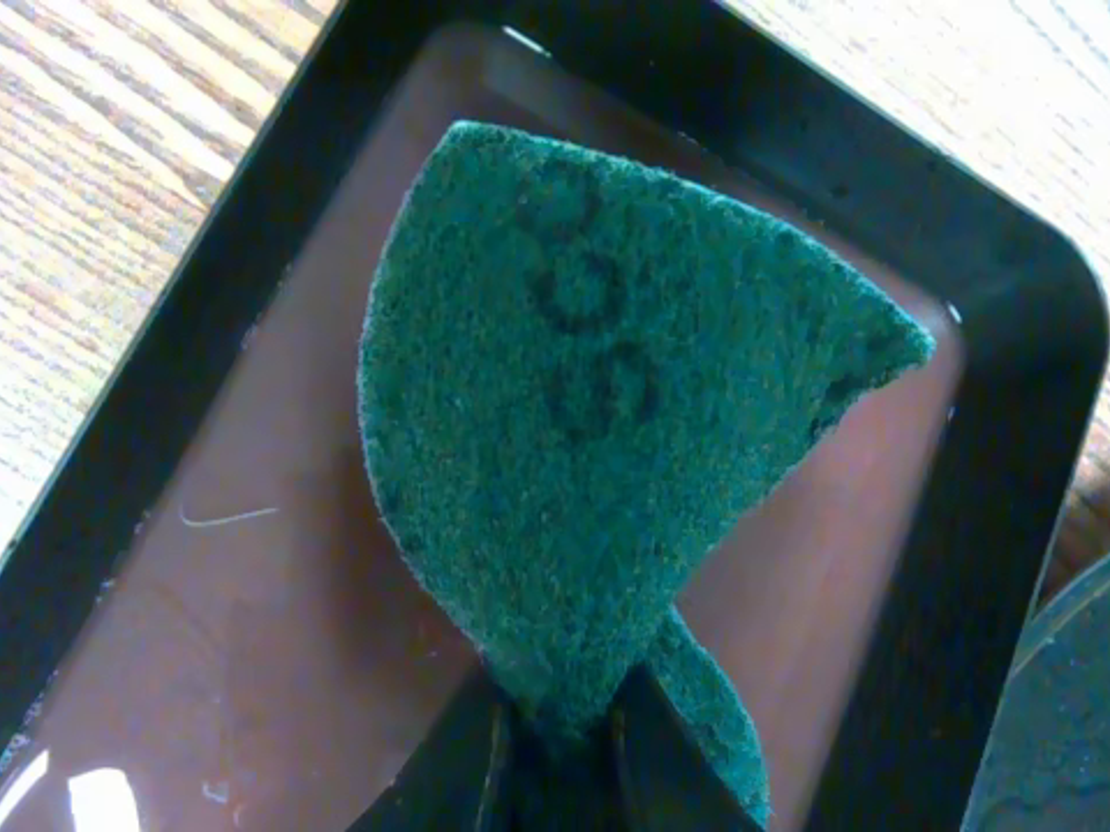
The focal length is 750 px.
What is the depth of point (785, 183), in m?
0.199
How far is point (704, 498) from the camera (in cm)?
7.5
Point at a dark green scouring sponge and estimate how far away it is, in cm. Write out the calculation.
Location: (627, 343)
Edge pixels: (514, 697), (698, 188)
Span in the image = √((698 - 514)² + (697 - 188)²) = 541 px
Real span ≈ 5.5 cm
Distance from the camera = focal length · real span / span in the image = 750 · 5.5 / 541 = 7.6 cm
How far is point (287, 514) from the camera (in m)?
0.167
